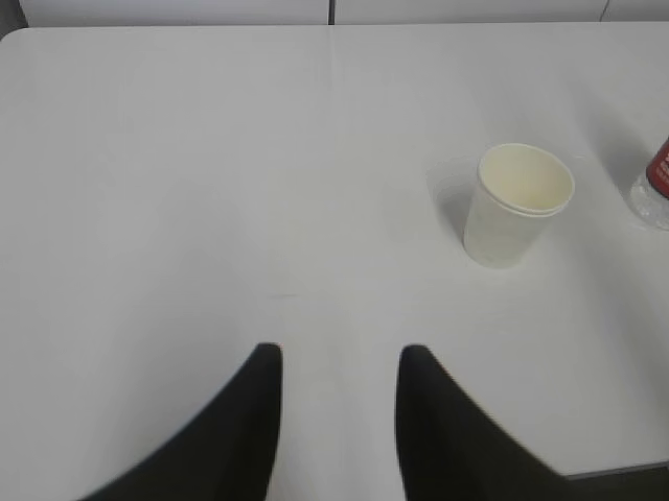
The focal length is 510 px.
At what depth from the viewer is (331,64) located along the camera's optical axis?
619 mm

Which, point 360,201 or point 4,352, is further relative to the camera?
point 360,201

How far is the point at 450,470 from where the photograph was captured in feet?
0.252

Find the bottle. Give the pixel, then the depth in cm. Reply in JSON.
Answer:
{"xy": [654, 189], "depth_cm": 45.0}

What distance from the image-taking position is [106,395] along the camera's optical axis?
350mm

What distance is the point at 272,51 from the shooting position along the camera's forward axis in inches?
24.83

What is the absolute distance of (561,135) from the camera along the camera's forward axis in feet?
1.790

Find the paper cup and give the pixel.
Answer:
(515, 204)

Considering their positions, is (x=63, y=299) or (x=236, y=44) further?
(x=236, y=44)

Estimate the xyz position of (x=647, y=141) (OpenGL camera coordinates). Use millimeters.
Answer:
(327, 97, -543)

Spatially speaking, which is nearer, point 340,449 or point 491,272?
point 340,449

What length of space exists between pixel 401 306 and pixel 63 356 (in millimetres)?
249

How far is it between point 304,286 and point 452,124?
261 mm

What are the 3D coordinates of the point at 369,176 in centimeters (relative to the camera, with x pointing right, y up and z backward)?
(3.4, 5.5, -49.6)

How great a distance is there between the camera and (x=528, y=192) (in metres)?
0.397

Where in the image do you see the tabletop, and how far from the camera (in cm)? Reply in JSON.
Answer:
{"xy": [189, 157], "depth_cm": 50.4}

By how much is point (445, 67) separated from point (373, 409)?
0.434 meters

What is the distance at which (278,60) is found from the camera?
2.032 feet

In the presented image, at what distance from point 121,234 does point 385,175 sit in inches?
9.60

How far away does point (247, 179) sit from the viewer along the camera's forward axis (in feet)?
1.601
